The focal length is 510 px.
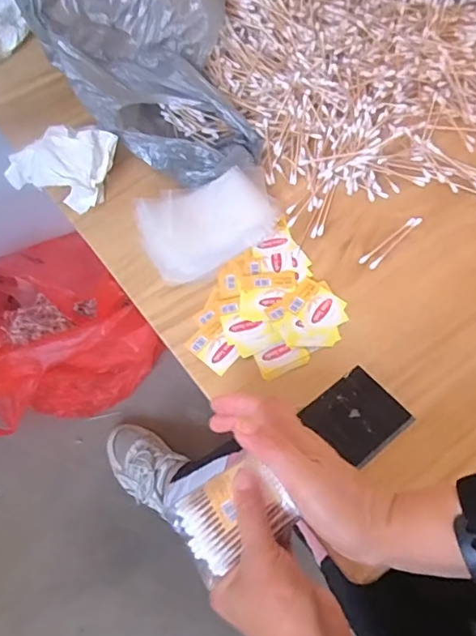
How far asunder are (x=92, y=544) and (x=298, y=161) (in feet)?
2.35

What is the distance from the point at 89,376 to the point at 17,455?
0.20 metres

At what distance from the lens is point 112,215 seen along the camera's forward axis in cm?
52.0

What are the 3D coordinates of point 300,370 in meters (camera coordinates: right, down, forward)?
(0.051, 0.043, 0.415)

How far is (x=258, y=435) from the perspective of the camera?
30.4cm

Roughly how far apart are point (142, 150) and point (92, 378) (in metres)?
0.54

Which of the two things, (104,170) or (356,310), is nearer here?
(356,310)

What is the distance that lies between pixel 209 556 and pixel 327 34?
1.779 feet

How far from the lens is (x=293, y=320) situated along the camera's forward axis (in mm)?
431

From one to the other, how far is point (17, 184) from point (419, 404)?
0.44 metres

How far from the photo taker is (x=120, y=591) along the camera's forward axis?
83.2cm

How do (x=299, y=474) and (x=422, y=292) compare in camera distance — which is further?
(x=422, y=292)

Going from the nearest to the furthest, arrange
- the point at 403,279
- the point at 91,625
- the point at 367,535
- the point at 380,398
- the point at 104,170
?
the point at 367,535, the point at 380,398, the point at 403,279, the point at 104,170, the point at 91,625

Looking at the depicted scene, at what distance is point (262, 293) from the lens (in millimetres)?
445

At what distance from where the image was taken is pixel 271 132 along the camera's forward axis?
1.748 ft

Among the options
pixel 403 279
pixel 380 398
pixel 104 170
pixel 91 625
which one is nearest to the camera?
pixel 380 398

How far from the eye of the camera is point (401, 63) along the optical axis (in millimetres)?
557

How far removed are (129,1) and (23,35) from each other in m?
0.22

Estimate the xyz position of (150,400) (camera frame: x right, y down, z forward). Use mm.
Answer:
(-169, 159, 987)

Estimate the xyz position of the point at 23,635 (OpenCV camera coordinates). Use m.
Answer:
(-0.336, 0.497, 0.808)

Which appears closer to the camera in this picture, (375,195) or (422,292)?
(422,292)

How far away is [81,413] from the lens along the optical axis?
3.173 feet

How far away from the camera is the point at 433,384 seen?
0.41 meters
